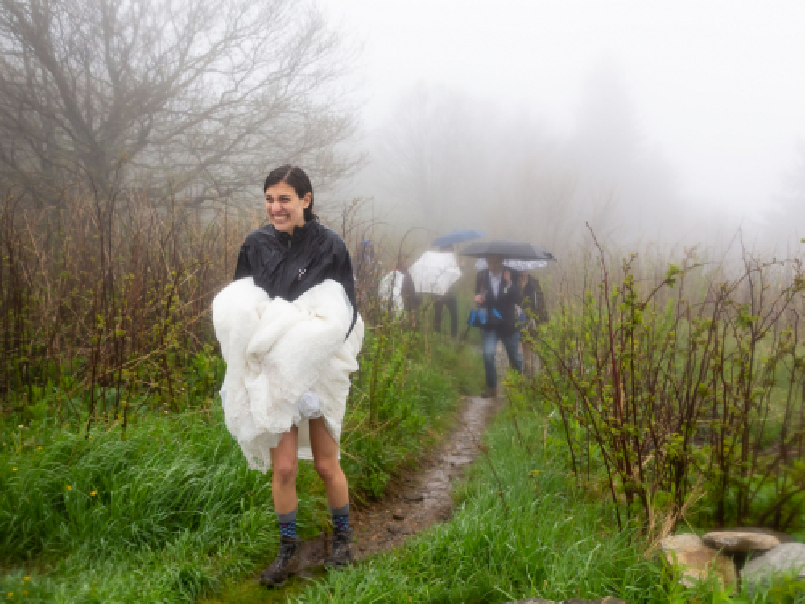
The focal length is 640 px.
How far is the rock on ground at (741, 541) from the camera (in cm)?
255.3
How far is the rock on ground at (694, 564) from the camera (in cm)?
252.9
